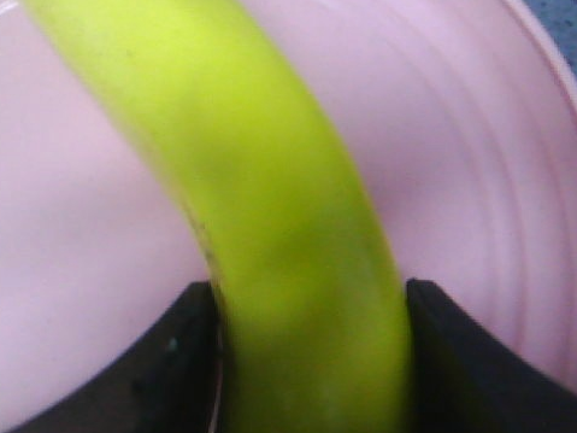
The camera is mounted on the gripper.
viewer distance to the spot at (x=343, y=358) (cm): 10.0
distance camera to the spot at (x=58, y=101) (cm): 15.2
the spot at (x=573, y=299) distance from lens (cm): 13.3
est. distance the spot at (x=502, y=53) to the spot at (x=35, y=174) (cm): 11.9
